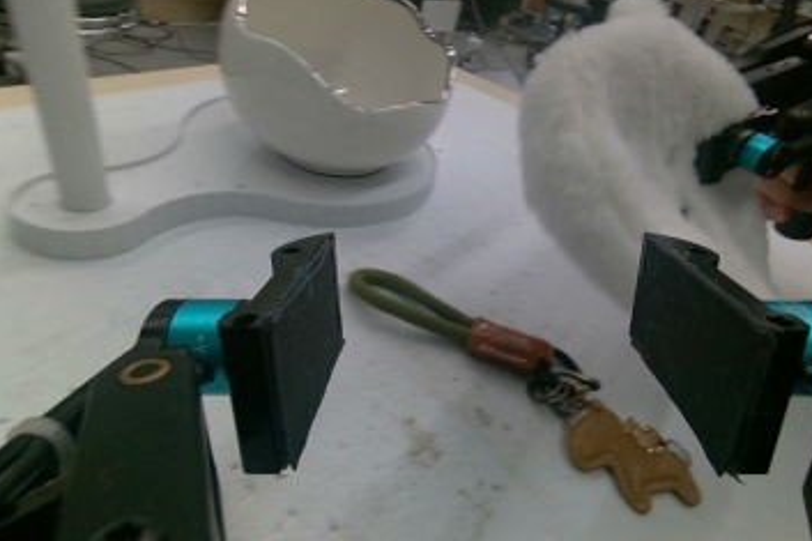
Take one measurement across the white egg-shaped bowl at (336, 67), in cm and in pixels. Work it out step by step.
Actual span ≈ 12.8 cm
Edges: (226, 81), (452, 81)
Span in the image = 452 − 226 = 226 px
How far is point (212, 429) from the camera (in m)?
0.177
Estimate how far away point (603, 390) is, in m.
0.239
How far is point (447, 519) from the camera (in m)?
0.171
